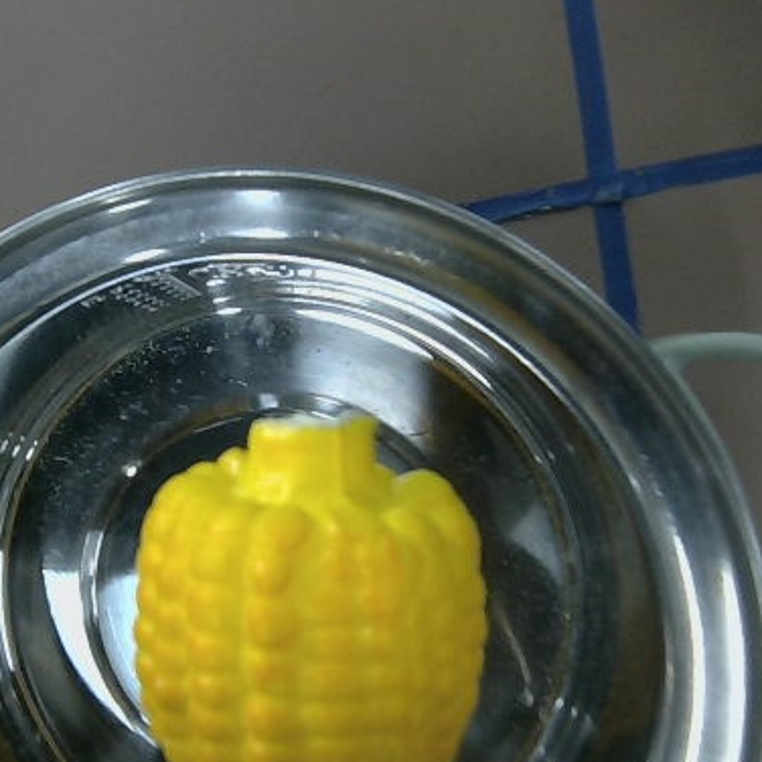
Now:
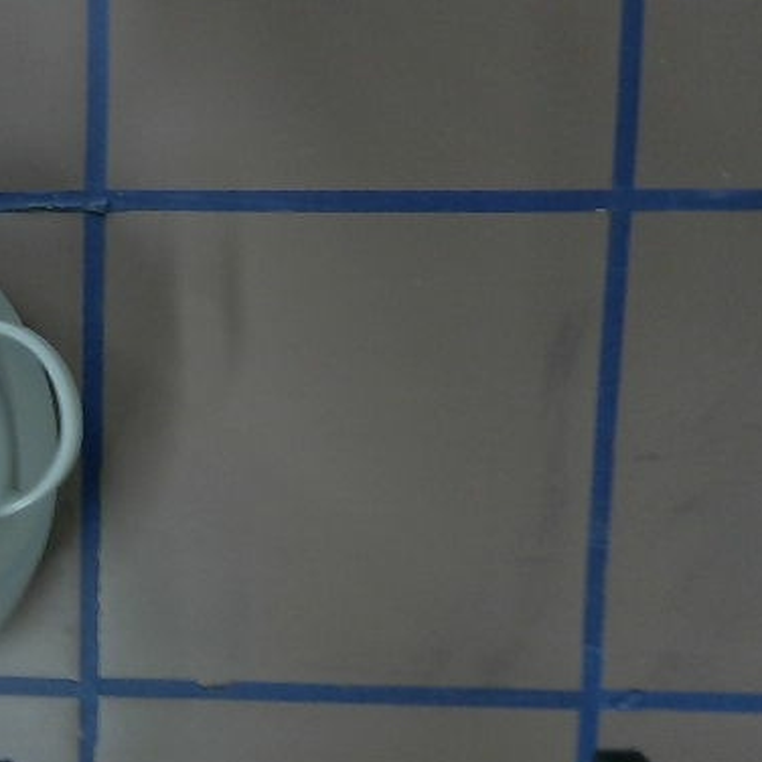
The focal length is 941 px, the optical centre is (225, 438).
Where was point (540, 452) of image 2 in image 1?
out of view
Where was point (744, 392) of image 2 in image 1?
out of view
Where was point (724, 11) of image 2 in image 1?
out of view
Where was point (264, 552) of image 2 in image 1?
out of view
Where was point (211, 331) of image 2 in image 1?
out of view
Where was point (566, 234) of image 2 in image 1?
out of view
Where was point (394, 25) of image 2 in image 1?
out of view
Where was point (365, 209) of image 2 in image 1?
out of view
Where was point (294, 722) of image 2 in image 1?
out of view
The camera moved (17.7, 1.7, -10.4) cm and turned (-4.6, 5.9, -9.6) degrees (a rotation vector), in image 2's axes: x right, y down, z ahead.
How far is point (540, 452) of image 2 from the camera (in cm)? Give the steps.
Same point in image 1: out of view, so can't triangulate
Estimated depth ≈ 44.4 cm
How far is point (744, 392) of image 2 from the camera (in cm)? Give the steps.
Same point in image 1: out of view, so can't triangulate
Estimated depth ≈ 43.5 cm
